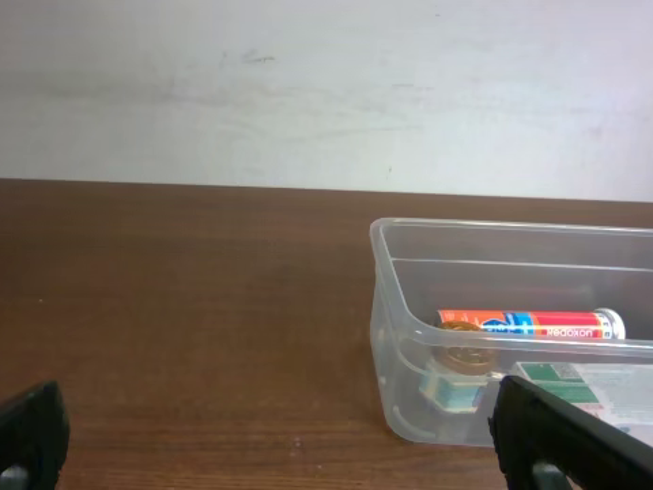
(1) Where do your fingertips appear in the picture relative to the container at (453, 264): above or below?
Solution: below
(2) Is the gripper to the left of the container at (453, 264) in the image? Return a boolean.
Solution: true
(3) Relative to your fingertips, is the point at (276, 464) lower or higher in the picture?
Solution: lower
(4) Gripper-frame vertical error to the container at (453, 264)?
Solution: down: 9.5 cm
